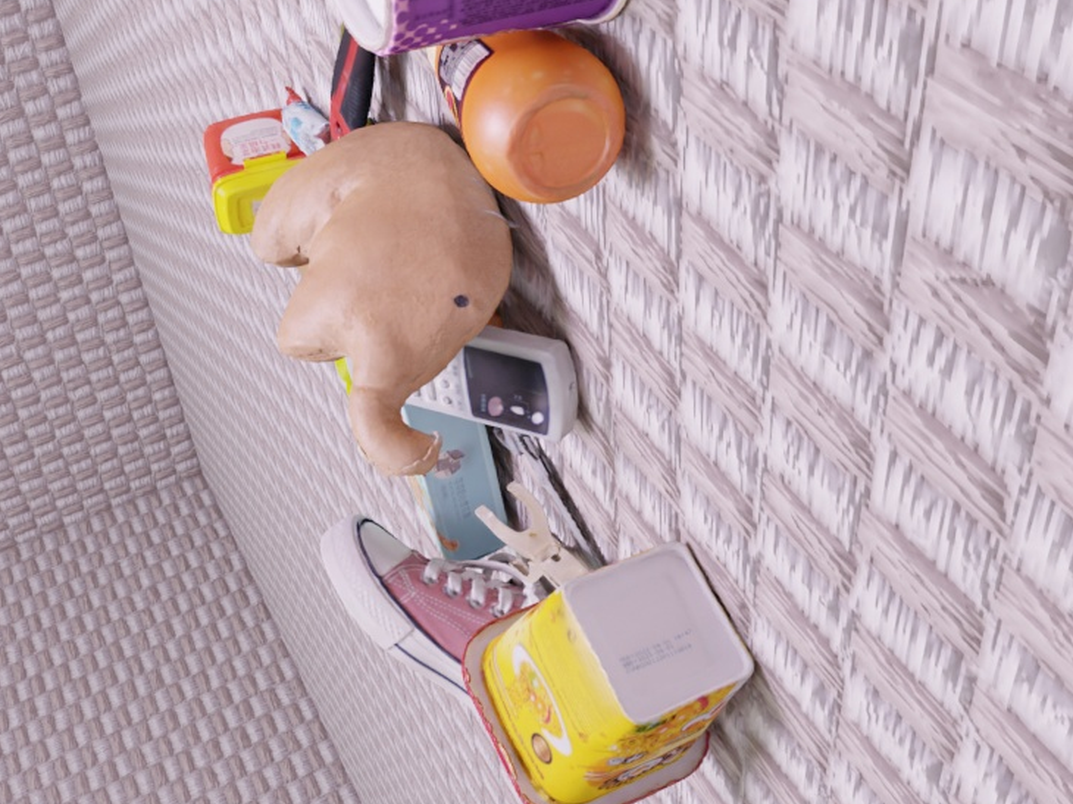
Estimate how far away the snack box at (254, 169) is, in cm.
109.6
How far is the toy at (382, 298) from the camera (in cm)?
72.2
